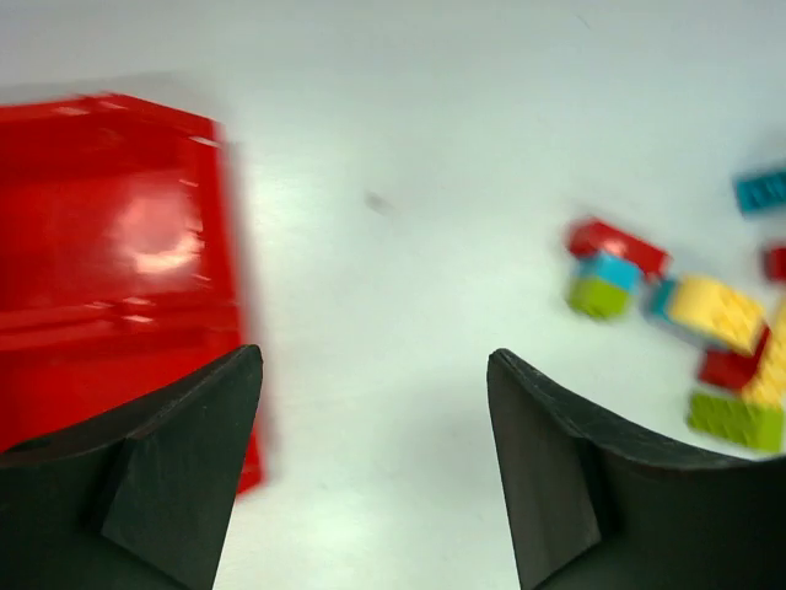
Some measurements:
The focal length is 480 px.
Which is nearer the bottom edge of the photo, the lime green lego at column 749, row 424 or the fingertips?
the lime green lego at column 749, row 424
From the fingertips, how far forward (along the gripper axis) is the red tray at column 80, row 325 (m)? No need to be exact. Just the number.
0.07
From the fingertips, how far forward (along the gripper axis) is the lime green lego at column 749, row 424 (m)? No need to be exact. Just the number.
0.06
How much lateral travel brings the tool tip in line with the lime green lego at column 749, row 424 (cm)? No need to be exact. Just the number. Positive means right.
+25
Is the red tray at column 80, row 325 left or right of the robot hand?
left
